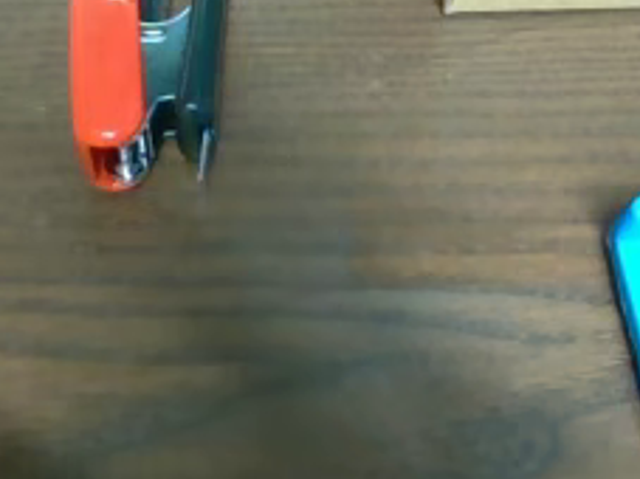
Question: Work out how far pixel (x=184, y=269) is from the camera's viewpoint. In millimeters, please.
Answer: 192 mm

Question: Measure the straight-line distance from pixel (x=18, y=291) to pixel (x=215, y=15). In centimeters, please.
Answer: 7.9 cm

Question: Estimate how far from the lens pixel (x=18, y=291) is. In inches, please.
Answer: 7.4 in

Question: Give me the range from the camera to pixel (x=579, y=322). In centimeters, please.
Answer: 19.4 cm

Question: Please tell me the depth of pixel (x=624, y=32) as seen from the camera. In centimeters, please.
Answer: 22.8 cm

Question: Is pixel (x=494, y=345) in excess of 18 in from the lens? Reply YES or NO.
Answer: NO

